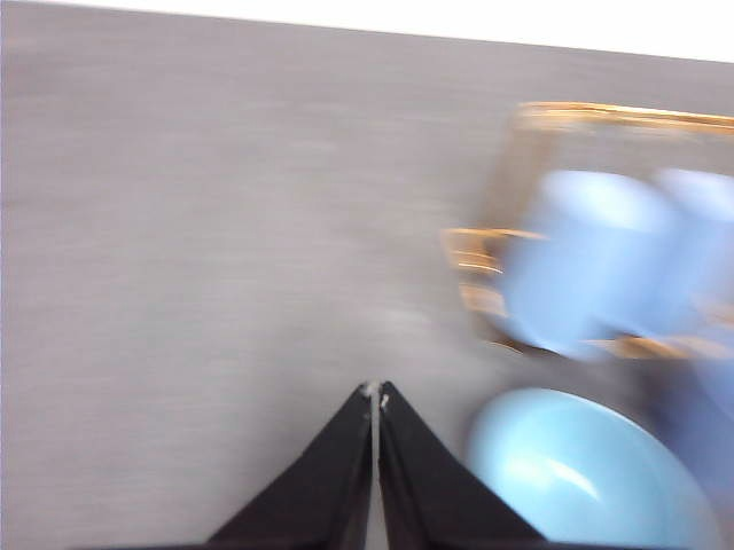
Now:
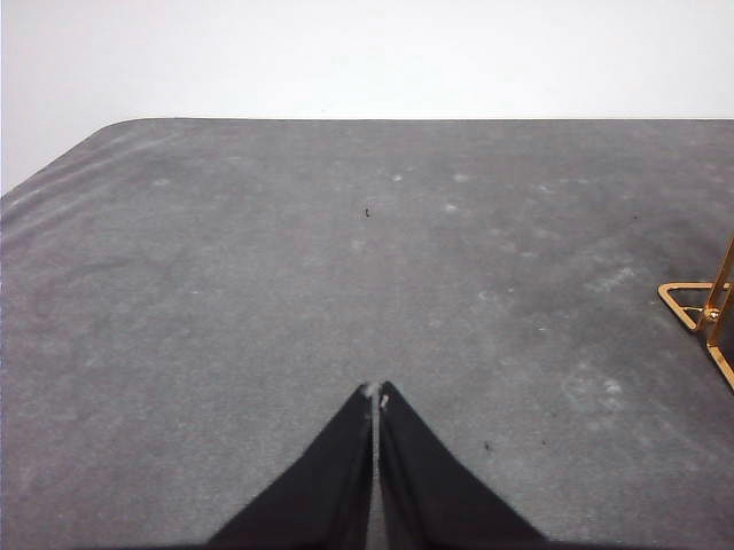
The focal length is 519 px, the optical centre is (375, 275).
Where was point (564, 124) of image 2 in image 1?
[438, 43]
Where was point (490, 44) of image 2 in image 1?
out of view
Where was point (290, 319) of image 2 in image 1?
[181, 263]
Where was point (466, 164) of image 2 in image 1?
[342, 91]
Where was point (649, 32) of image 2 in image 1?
out of view
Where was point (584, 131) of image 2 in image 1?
[453, 55]
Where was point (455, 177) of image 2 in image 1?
[330, 108]
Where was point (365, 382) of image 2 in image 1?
[240, 320]
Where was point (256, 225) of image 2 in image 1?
[144, 159]
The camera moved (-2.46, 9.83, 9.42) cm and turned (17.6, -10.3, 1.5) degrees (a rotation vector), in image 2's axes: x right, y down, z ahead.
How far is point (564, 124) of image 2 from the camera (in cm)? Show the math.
Same point in image 1: (438, 43)
Lens distortion: small
Corrected for the turn = (438, 43) rotated by (-17.6, 10.3, -1.5) degrees = (523, 209)
Shift in y = 209 − 124 = 85 px
Pixels from centre = 209 − 275 = -66 px
Depth = (focal length × move down − pixels from centre × move ahead) ÷ shift = (519 × 9.83 − (-66) × 9.42) ÷ 85 = (5101.77 − (-621.72)) ÷ 85 = 5723.49 ÷ 85 = 67.3 cm
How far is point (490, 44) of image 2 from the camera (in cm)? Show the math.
Same point in image 1: out of view, so can't triangulate
Estimated depth ≈ 64.2 cm
